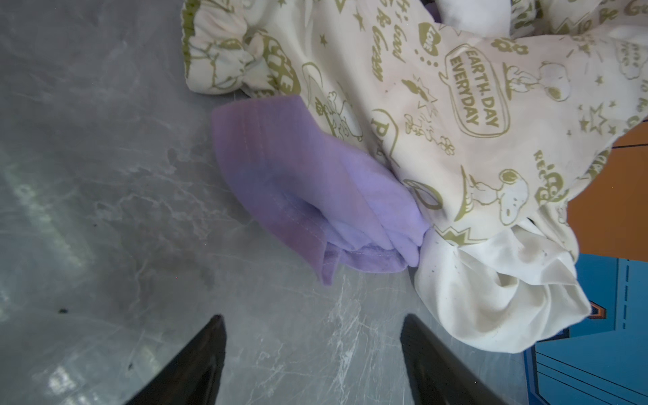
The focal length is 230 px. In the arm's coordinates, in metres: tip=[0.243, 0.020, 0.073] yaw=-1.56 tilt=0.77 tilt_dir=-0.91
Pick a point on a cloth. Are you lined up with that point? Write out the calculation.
Cloth: pixel (298, 182)
Spot straight below the gripper: (253, 282)
Error right in the picture ≈ 0.004 m
Error up in the picture ≈ 0.057 m
Picture right, in the arm's axes = (cos(yaw), sin(yaw)) = (cos(-1.56), sin(-1.56)) = (0.011, -1.000)
Picture up, in the arm's axes = (-sin(yaw), cos(yaw)) = (1.000, 0.011)
Move = error right * picture right + error up * picture up = 0.004 * (0.011, -1.000) + 0.057 * (1.000, 0.011) = (0.057, -0.003) m
New position = tip + move = (0.243, 0.020) + (0.057, -0.003) = (0.300, 0.017) m
Distance to move = sqrt(0.057^2 + (-0.003)^2) = 0.057 m
Lined up (within 0.02 m)? 0.057 >= 0.02, so no
